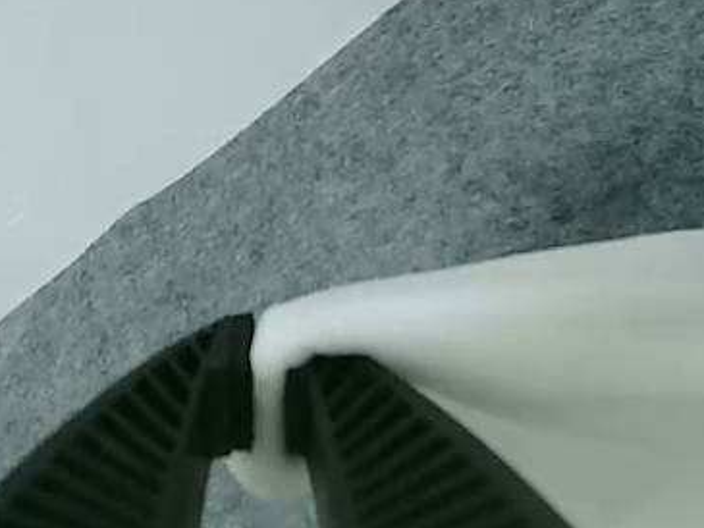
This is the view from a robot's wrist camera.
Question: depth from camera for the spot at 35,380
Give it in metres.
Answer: The spot at 35,380 sits about 0.35 metres away.

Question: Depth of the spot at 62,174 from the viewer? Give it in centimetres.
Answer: 32 centimetres, roughly.

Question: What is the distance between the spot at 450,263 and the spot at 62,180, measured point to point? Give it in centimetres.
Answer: 16 centimetres

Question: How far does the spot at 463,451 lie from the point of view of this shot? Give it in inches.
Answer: It's 4 inches away.

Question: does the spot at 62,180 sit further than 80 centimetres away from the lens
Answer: no

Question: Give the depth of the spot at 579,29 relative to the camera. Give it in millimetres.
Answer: I'd estimate 269 millimetres.

